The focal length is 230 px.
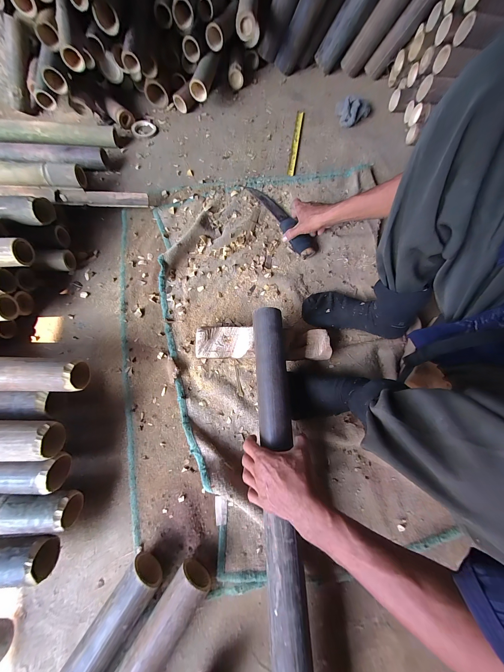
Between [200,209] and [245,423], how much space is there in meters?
0.59

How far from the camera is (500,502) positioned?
0.431 feet

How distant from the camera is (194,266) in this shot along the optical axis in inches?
24.29

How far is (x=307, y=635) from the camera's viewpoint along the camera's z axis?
1.164 feet

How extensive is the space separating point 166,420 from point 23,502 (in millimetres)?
255

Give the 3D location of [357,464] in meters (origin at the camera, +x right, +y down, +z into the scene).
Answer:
(0.222, 0.271, 0.493)

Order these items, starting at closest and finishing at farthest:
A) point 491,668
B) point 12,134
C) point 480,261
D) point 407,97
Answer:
point 491,668 → point 480,261 → point 12,134 → point 407,97

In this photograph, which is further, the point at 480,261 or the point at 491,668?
the point at 480,261

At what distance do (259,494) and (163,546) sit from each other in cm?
24.8

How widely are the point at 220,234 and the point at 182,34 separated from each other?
59.6 centimetres

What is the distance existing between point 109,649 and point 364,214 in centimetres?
88.1

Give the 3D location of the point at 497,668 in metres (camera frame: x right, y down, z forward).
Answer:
(0.206, 0.279, 0.197)

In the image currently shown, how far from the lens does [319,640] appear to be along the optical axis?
41.3 cm

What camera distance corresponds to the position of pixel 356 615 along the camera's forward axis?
17.23 inches

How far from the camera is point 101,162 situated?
26.66 inches

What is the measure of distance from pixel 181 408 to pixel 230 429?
0.12 metres

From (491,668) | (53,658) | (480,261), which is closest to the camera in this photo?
(491,668)

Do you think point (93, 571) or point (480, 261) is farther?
point (93, 571)

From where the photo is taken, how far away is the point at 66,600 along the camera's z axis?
42.1 cm

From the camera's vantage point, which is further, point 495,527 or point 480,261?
point 480,261

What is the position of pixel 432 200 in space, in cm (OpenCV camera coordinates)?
(20.5, -15.3, 26.6)

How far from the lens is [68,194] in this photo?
1.969 ft

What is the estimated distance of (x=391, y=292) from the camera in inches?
17.24
